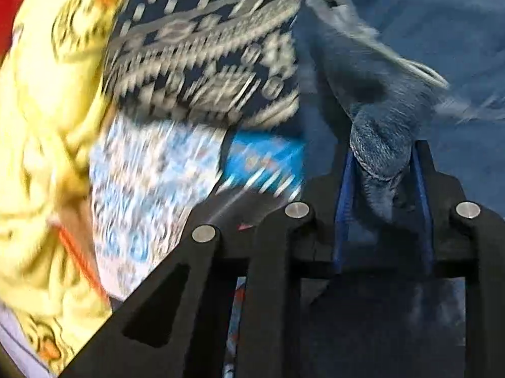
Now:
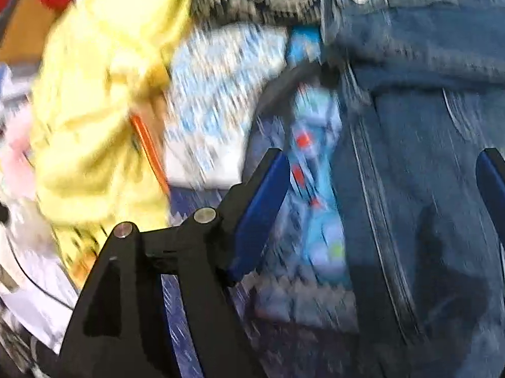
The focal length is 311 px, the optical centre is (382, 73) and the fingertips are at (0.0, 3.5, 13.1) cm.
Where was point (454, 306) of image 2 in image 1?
out of view
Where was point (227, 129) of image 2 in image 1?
[153, 257]
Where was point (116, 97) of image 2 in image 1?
[35, 198]
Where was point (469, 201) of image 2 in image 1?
out of view
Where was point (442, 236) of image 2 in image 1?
out of view
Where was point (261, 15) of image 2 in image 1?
[185, 111]
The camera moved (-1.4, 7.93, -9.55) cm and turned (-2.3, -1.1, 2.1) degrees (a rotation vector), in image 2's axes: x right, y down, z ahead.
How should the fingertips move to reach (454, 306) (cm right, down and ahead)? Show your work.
In image 1: out of view, so can't triangulate
Depth by eye: about 13.7 cm
Right of the camera: about 4.1 cm
Down from the camera: about 13.3 cm
Offset = (right, down, depth) - fingertips = (4.1, 13.3, 13.7) - (0.0, 3.5, 13.1) = (4.1, 9.8, 0.6) cm
Is that point where the fingertips would close? no
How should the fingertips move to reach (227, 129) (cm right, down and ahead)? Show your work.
In image 1: (153, 257)
Lens distortion: too large to triangulate
Depth by eye: about 23.9 cm
Right of the camera: about -13.2 cm
Down from the camera: about 4.8 cm
Offset = (right, down, depth) - fingertips = (-13.2, 4.8, 23.9) - (0.0, 3.5, 13.1) = (-13.2, 1.3, 10.8) cm
Is that point where the fingertips would close? no
